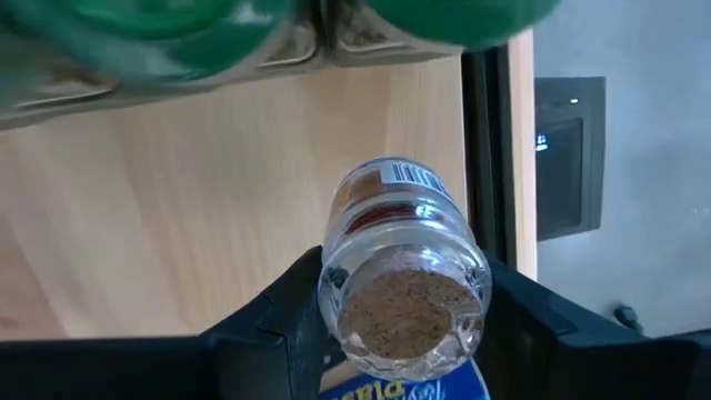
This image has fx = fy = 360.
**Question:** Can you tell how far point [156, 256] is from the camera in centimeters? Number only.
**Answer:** 17.5

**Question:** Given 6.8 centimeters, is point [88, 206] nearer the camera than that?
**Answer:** No

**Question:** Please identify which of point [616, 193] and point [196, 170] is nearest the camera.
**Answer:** point [196, 170]

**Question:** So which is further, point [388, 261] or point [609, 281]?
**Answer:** point [609, 281]

